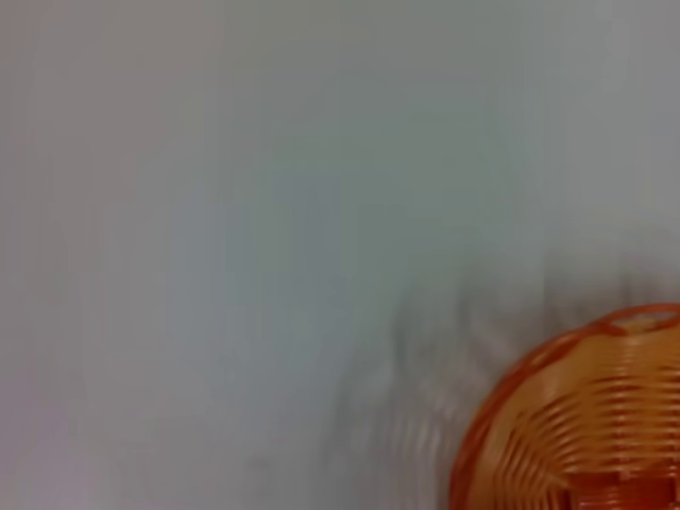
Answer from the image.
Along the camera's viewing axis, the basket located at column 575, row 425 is 21.5 cm out.
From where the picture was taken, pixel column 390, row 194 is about 23.6 cm away.
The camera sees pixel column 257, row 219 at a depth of 23.1 cm.
